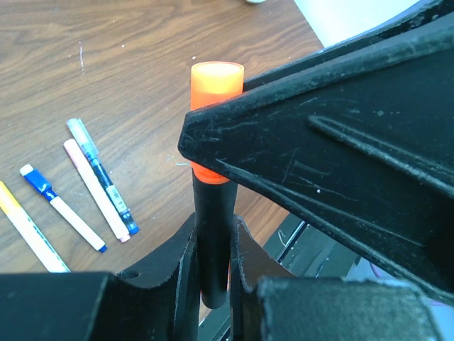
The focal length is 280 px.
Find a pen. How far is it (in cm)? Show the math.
Position in the image: (32, 175)
Endpoints: (23, 167), (106, 249)
Size in pixels = √((106 - 23)² + (249 - 167)²) = 117 px
Physical size ≈ 11.2 cm
Distance = focal length × physical size / size in pixels = 280 × 11.2 / 117 = 26.8 cm
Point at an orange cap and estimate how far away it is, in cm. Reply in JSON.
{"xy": [216, 81], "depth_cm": 7.6}
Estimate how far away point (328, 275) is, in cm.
44.2
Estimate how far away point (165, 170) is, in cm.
35.0
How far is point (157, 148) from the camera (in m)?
0.35
